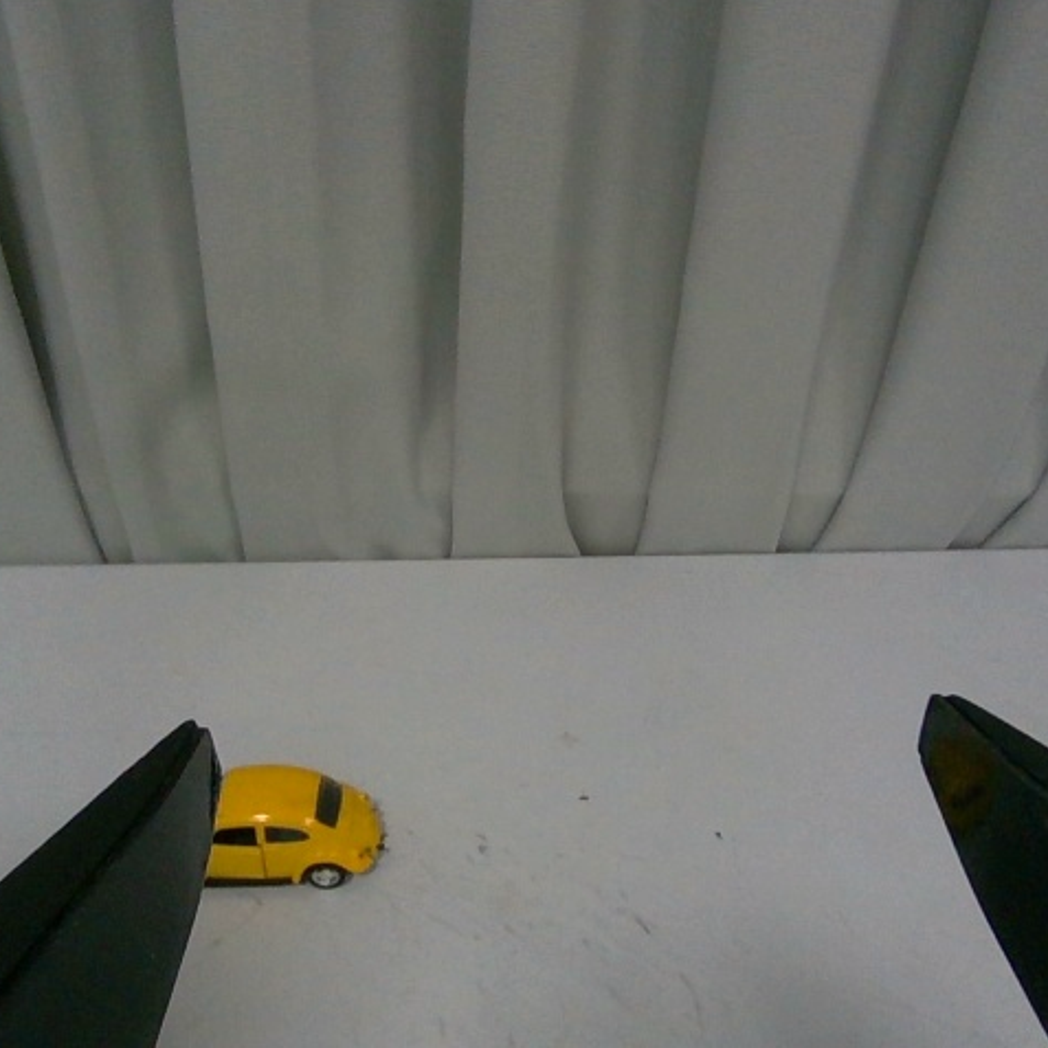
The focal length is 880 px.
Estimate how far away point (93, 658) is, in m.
0.526
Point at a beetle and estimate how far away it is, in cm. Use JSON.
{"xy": [284, 824], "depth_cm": 33.2}
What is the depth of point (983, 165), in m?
0.417
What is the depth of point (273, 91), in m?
0.382
